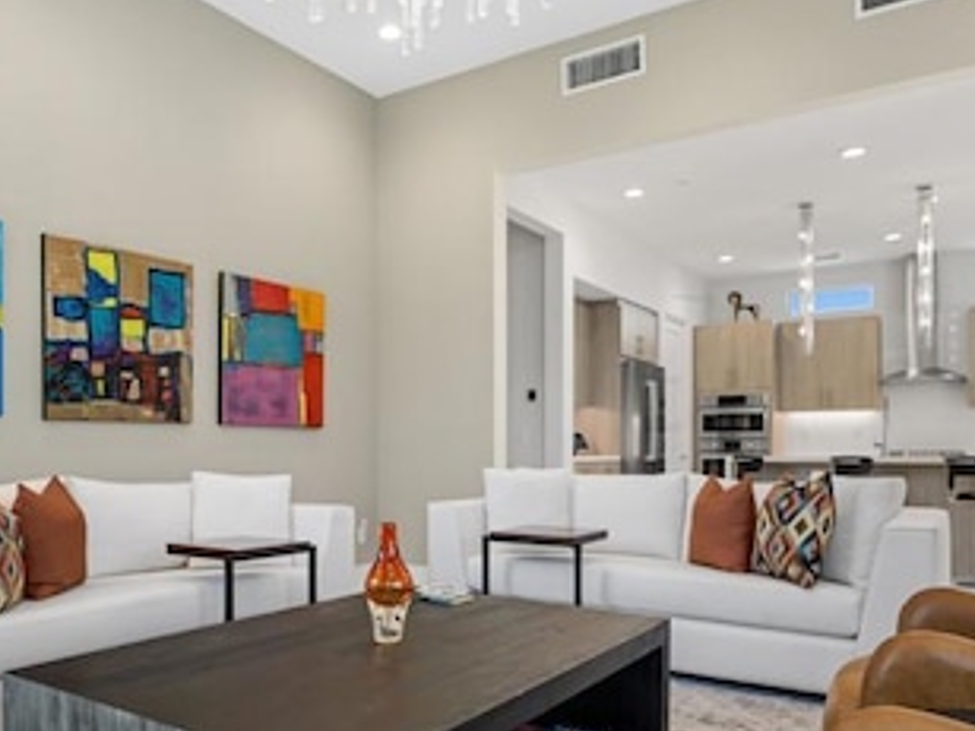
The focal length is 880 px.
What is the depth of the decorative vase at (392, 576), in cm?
240.0
